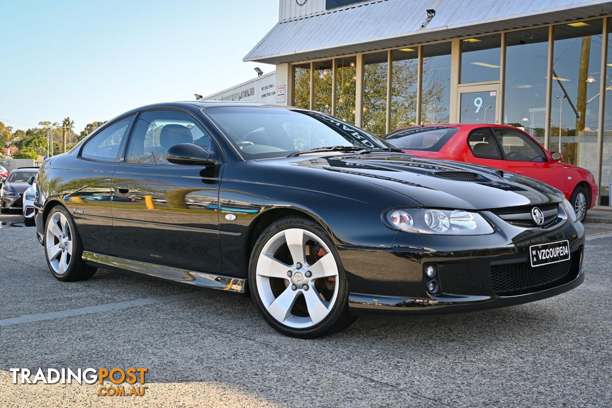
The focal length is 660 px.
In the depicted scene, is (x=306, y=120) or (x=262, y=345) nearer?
(x=262, y=345)

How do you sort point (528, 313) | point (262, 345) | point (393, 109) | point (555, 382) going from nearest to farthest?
point (555, 382)
point (262, 345)
point (528, 313)
point (393, 109)

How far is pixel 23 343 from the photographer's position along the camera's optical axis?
3604 millimetres

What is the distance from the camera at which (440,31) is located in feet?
47.2

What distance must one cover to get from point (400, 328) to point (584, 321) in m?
1.17

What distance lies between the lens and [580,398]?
2752 mm

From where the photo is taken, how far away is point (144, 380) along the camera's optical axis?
9.87 feet

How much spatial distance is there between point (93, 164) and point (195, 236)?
1558mm

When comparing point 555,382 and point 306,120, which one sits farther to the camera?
point 306,120

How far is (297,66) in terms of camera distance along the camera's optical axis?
771 inches

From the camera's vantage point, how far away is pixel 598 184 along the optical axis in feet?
44.0

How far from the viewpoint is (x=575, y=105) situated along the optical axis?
13.7m

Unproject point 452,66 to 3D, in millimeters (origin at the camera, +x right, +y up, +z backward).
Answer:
(3460, 3255, -15594)

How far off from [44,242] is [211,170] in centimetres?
243

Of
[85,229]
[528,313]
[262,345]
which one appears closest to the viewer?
[262,345]

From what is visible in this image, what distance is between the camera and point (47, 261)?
575 centimetres

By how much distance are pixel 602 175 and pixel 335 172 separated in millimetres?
11266

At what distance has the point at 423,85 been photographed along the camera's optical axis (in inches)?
647

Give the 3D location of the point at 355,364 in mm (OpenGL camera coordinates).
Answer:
(239, -782, -3207)

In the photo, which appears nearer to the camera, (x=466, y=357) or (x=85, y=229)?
(x=466, y=357)

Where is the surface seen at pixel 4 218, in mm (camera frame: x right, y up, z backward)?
(-7359, -344, -16078)

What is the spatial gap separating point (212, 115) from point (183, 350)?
1.76 metres

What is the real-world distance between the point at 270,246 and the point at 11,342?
4.97 feet
